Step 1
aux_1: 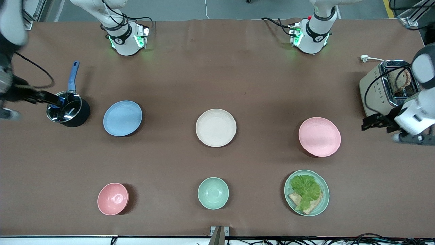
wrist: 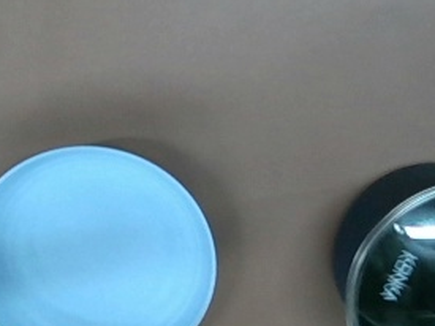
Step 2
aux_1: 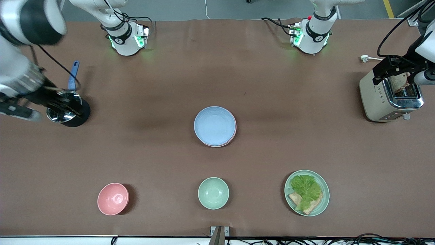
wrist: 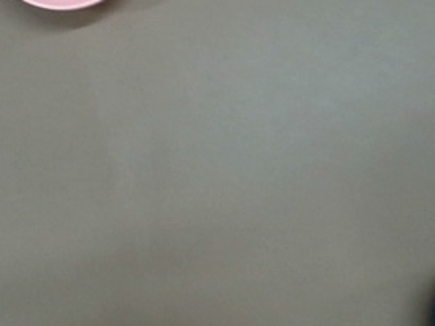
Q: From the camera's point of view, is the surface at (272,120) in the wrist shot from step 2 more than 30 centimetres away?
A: Yep
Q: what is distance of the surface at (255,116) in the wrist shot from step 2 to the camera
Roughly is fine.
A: 55 centimetres
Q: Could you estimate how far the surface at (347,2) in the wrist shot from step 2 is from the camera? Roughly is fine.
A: 55 centimetres
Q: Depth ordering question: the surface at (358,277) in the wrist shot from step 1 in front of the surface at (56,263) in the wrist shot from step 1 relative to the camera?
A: Yep
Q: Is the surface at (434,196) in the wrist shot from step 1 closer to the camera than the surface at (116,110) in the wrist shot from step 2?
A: Yep
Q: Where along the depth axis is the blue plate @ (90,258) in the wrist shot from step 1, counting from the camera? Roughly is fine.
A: 51 centimetres
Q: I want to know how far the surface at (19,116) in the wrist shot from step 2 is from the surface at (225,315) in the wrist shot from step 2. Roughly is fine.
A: 26 centimetres
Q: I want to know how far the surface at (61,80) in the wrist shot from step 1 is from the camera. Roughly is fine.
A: 48 centimetres
